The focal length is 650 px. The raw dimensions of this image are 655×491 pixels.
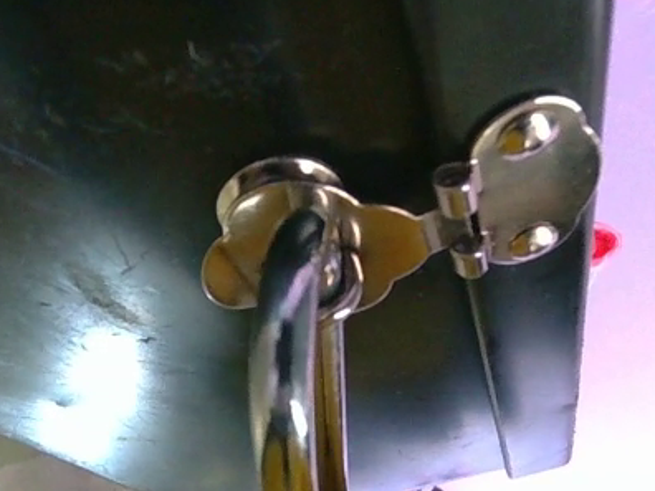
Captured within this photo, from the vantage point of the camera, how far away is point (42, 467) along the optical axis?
167 mm

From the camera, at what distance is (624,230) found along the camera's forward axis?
0.59 metres

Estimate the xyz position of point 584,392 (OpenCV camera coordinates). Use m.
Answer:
(0.231, 0.132, 0.574)

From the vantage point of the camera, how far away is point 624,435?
0.56 m

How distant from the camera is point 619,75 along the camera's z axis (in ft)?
2.00

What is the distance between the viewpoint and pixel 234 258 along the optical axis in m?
0.07

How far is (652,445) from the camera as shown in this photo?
1.811ft

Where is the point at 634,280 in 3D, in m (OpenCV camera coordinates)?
(0.273, 0.031, 0.578)

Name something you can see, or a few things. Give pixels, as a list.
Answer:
- hasp [520,184]

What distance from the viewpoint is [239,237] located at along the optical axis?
0.07 meters

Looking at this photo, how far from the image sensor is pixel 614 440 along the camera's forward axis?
22.09 inches
